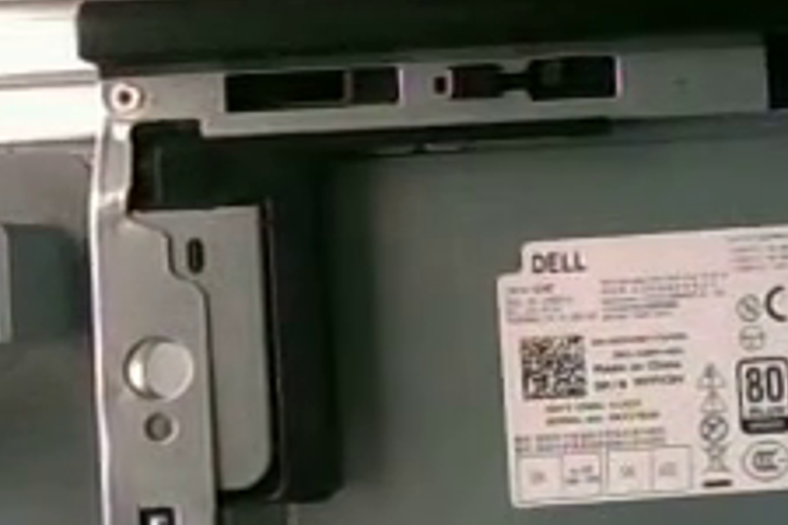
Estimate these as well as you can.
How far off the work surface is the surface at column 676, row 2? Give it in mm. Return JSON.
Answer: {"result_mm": 166}
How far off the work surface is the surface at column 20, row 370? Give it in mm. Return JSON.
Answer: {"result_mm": 0}
